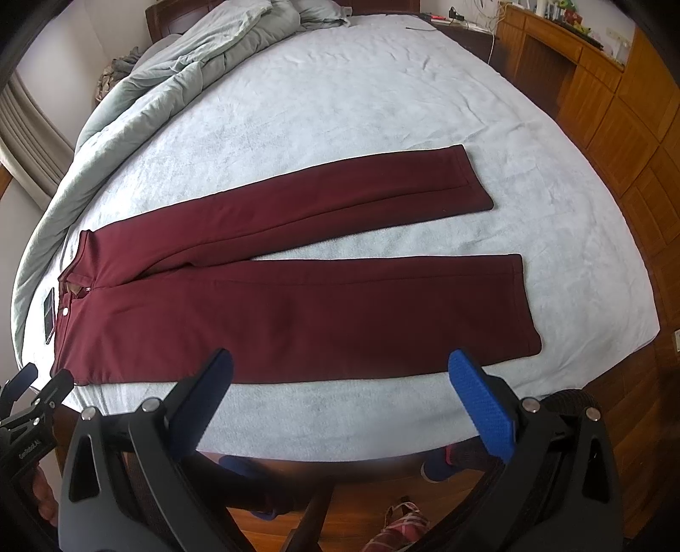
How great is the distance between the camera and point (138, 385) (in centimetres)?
29.6

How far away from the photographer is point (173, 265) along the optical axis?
0.360m

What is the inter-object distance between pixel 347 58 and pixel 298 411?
98.1cm

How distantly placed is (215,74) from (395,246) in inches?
39.87

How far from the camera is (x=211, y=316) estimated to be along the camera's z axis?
0.323 meters

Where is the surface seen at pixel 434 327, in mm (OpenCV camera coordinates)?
(109, 55, 289)

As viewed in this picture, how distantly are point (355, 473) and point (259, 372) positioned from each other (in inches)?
21.68

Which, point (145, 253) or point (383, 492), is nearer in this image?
point (145, 253)

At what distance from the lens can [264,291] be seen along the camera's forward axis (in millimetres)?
331

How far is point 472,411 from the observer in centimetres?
8.7

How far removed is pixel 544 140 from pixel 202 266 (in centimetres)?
73.9

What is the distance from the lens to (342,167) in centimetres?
40.7

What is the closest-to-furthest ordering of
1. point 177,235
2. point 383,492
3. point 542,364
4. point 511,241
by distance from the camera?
point 542,364 → point 511,241 → point 177,235 → point 383,492

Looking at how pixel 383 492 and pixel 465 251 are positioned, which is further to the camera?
pixel 383 492

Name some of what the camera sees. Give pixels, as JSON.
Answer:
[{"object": "wooden floor", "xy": [374, 505]}]

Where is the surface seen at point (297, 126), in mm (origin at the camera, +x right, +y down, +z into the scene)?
(-96, -331, 492)

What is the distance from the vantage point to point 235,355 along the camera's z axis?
0.301m

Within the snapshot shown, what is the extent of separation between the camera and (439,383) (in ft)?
0.882
